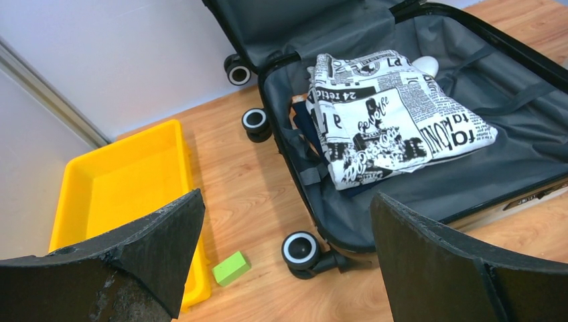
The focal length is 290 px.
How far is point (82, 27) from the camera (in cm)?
53.7
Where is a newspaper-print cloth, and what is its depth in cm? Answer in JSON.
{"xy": [393, 127], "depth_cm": 43.1}
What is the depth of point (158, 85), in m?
0.66
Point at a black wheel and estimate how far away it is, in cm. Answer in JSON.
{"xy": [259, 137], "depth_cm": 58.6}
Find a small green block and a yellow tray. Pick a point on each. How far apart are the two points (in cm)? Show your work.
Small green block: pixel (233, 266), depth ≈ 43.1 cm
Yellow tray: pixel (128, 177), depth ≈ 61.1 cm
Offset in the image plane ≈ 28.6 cm
Depth offset = 61.1 − 43.1 = 18.0 cm
Total distance = √(offset in the image plane² + depth offset²) = √(28.6² + 18.0²) = 33.8 cm
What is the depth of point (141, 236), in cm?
8.6
